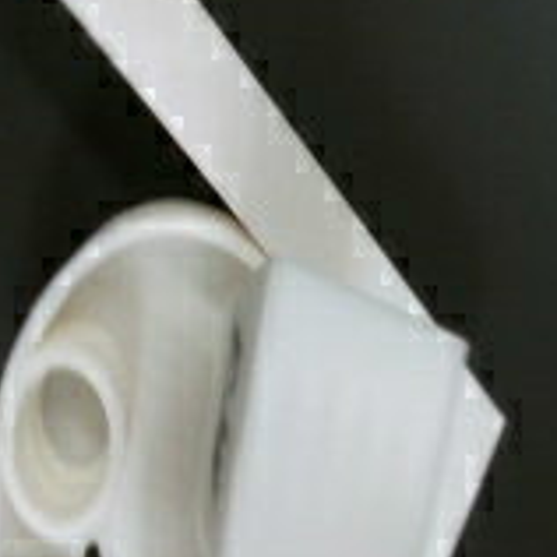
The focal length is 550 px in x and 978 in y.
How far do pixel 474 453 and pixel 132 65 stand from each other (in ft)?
0.402

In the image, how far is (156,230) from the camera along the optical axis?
0.503 ft

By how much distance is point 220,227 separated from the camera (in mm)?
156

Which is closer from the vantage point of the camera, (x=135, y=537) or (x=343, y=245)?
(x=343, y=245)

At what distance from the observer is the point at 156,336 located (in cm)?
17.6

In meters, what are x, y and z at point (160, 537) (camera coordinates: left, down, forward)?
(0.039, 0.048, 0.183)

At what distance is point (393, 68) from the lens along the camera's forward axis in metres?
0.189

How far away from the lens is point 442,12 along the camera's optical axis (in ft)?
0.623

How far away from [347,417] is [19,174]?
12.6 cm

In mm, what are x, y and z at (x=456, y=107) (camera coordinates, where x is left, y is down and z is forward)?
(-62, -34, 194)

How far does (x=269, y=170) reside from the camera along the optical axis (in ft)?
0.510

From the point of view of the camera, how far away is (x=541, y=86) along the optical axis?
198mm

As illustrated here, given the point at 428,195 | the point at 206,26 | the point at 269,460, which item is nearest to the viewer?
the point at 269,460

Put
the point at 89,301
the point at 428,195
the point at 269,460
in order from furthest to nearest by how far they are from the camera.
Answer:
the point at 428,195
the point at 89,301
the point at 269,460

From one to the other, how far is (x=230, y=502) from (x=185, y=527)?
9.8cm

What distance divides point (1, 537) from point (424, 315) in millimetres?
126

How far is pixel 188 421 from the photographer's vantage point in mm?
180

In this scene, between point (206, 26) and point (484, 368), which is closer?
point (206, 26)

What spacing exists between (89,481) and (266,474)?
9.9cm

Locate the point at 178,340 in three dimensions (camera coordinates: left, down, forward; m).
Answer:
(0.032, 0.011, 0.177)

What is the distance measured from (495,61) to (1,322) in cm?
17.1

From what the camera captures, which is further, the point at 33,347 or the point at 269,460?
the point at 33,347

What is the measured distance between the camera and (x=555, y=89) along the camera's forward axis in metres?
0.199
